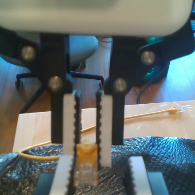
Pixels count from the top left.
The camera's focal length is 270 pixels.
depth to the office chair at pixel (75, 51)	140.9 centimeters
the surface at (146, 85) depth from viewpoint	197.7 centimeters
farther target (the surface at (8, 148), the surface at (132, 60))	the surface at (8, 148)
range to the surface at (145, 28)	10.9 centimeters
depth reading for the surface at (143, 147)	53.6 centimeters
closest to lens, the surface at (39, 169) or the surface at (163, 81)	the surface at (39, 169)
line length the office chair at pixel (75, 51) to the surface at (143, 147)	95.8 centimeters
